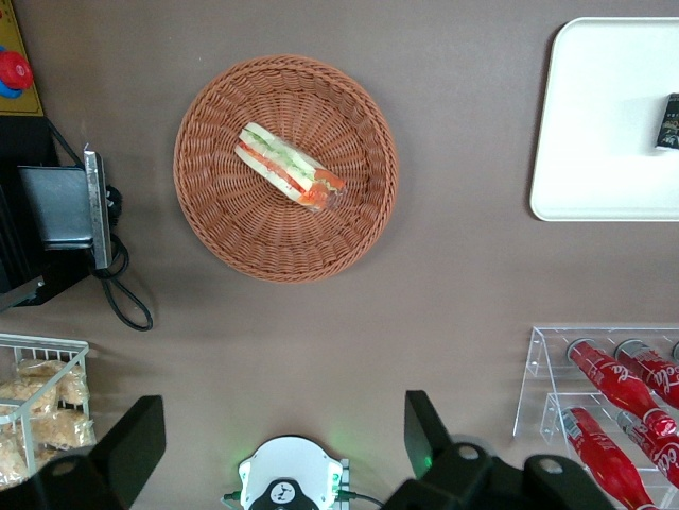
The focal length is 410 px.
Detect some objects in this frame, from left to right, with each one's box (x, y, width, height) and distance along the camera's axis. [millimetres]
plastic-wrapped bread: [0, 377, 58, 38]; 630 mm
clear acrylic bin: [0, 334, 89, 142]; 677 mm
plastic-wrapped bread: [17, 359, 72, 46]; 657 mm
plastic-wrapped bread: [31, 409, 64, 40]; 657 mm
brown wicker basket: [174, 55, 224, 228]; 607 mm
wrapped sandwich: [236, 122, 109, 88]; 474 mm
clear acrylic bin: [513, 327, 166, 183]; 705 mm
white rectangular tray: [530, 18, 149, 203]; 554 mm
red soda bottle: [561, 408, 96, 102]; 518 mm
red soda bottle: [567, 339, 110, 97]; 552 mm
red soda bottle: [614, 339, 65, 69]; 588 mm

